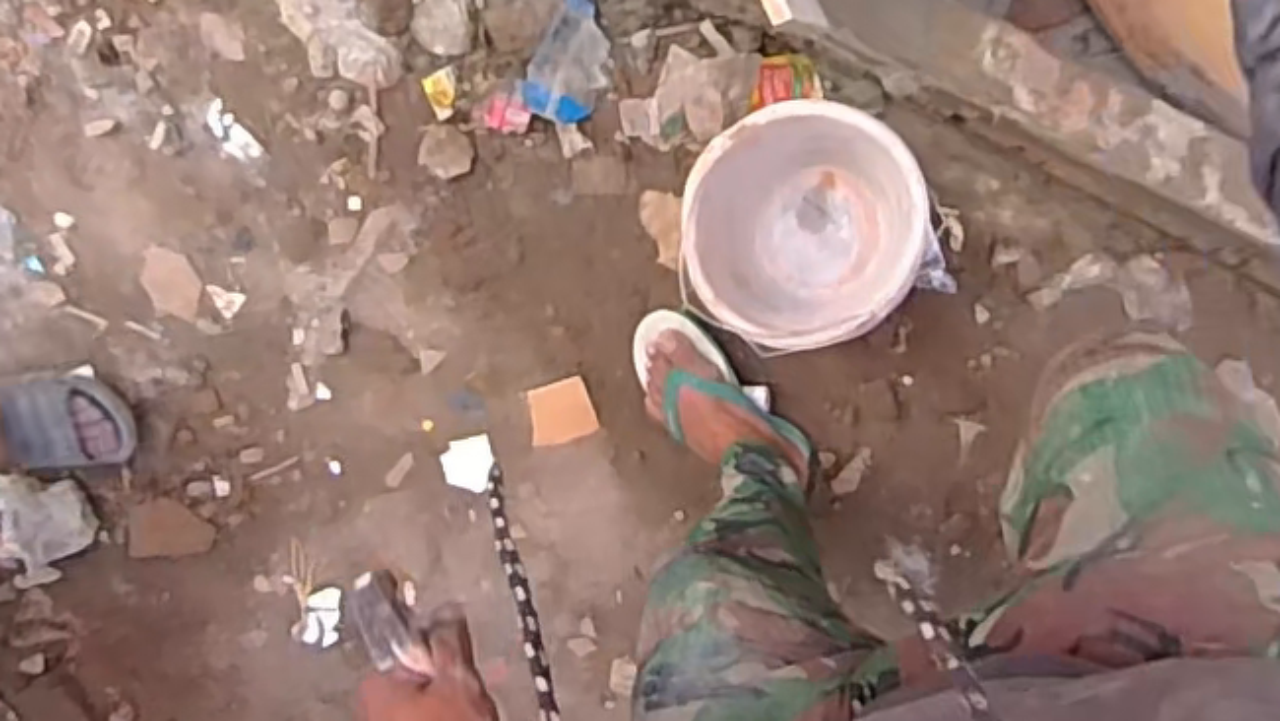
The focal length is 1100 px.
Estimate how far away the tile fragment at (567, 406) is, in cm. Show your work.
Edges: (531, 441), (598, 419)
Physical span ≈ 8.9 cm
Apparent span = √((598 - 531)² + (441 - 419)²) = 71 px
Distance from the camera = focal length · physical span / apparent span = 1100 · 8.9 / 71 = 137.9 cm
